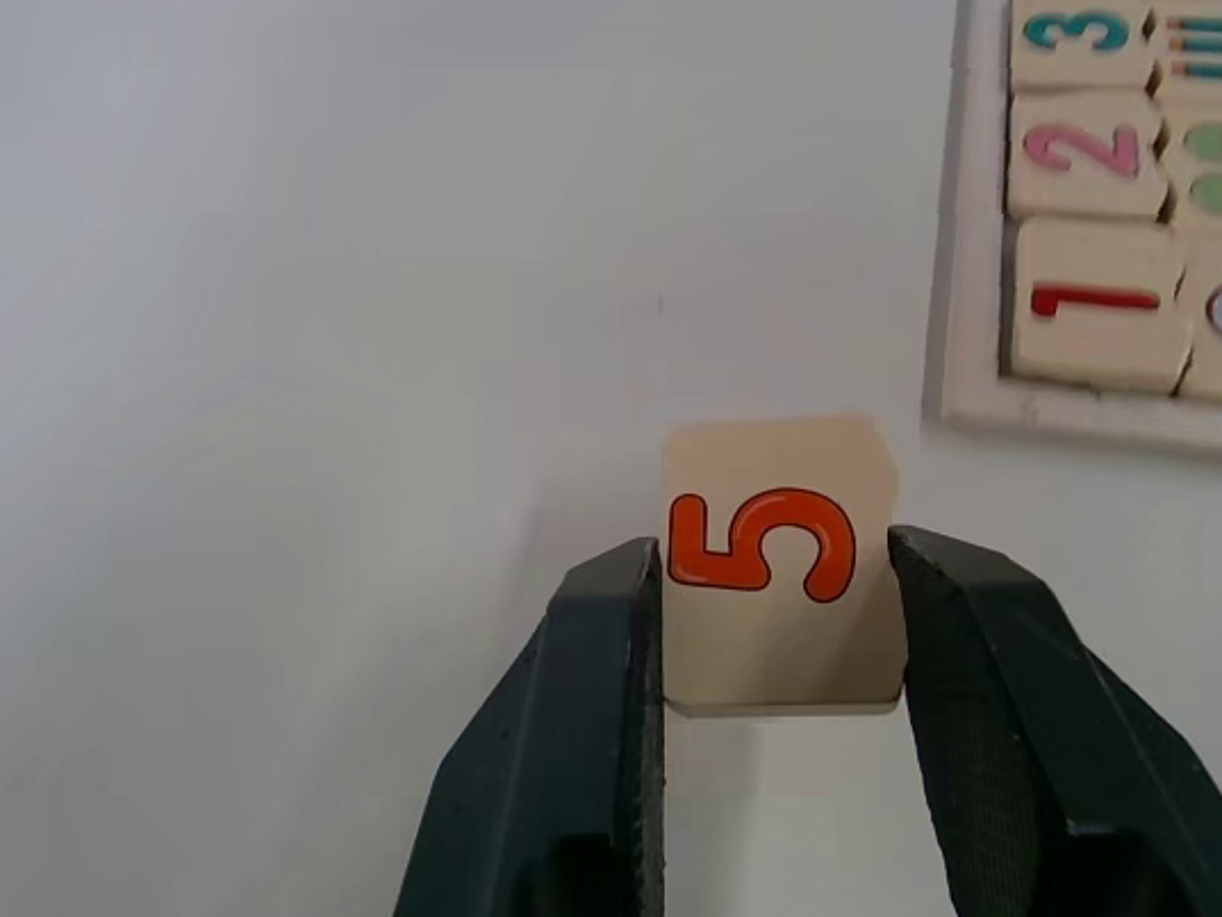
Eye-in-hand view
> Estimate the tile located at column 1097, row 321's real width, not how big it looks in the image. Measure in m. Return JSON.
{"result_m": 0.027}
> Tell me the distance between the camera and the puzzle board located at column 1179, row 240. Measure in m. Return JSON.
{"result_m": 0.159}
